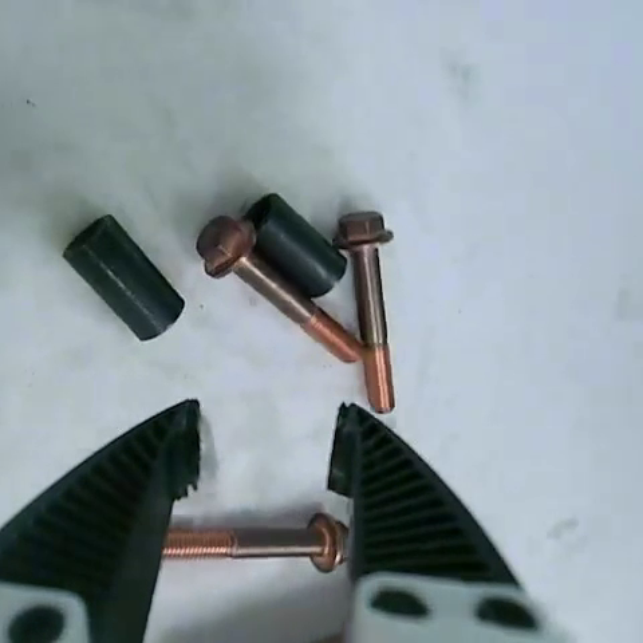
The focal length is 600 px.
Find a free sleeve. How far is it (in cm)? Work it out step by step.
Position in the image: (125, 276)
Edge pixels: (82, 230), (170, 328)
Apparent size = sqrt((170 - 82)^2 + (328 - 230)^2) = 132 px
Physical size: about 3.7 cm
Distance from the camera = focal length * physical size / apparent size = 600 * 3.7 / 132 = 16.8 cm
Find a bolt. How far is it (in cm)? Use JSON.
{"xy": [253, 544], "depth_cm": 21.1}
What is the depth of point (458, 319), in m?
0.255
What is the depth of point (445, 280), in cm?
24.7
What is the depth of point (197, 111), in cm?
18.8
